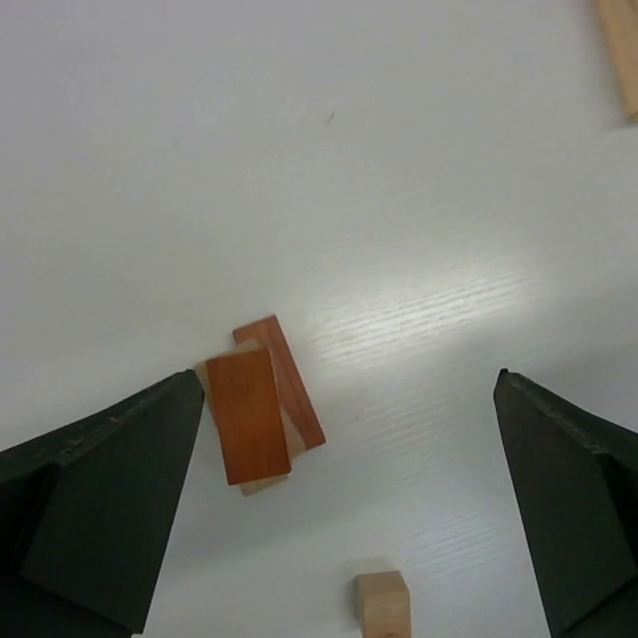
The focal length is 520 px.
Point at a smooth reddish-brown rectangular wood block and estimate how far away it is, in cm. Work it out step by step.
Position in the image: (241, 384)
Edge pixels: (234, 353), (258, 479)
Apparent size = sqrt((258 - 234)^2 + (479 - 353)^2) = 128 px
Actual size ≈ 6.0 cm
Distance = focal length * actual size / apparent size = 520 * 6.0 / 128 = 24.4 cm
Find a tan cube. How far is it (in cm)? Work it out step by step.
Position in the image: (383, 592)
Edge pixels: (359, 604), (410, 604)
Apparent size = 410 - 359 = 51 px
Actual size ≈ 3.1 cm
Distance = focal length * actual size / apparent size = 520 * 3.1 / 51 = 31.6 cm
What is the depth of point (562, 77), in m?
0.392
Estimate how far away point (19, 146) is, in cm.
33.6
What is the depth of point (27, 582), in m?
0.075
